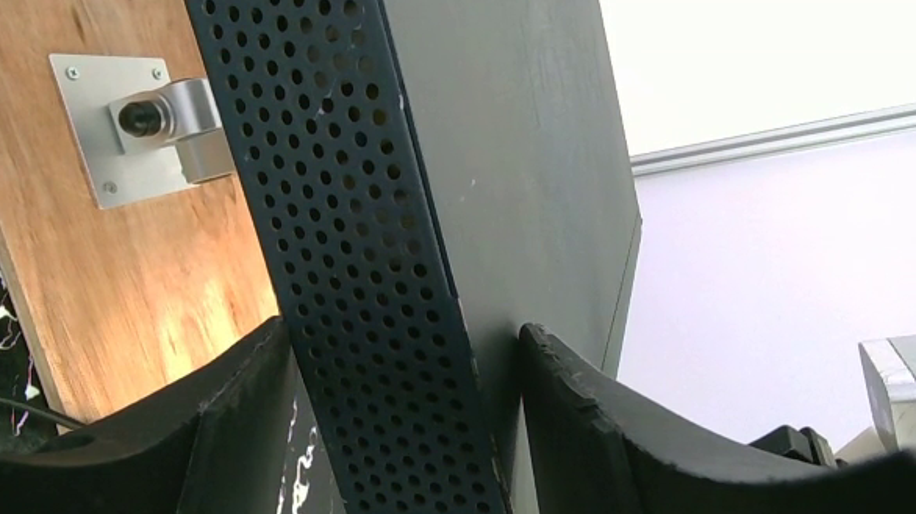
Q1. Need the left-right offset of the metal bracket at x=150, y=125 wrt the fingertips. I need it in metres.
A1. About 0.171 m to the left.

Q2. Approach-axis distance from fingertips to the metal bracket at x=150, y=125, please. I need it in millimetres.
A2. 233 mm forward.

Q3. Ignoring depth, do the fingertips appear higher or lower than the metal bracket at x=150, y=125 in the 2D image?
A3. The fingertips are lower in the 2D image.

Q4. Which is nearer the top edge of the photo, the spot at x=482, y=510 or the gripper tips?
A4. The gripper tips are closer to the top edge than the spot at x=482, y=510.

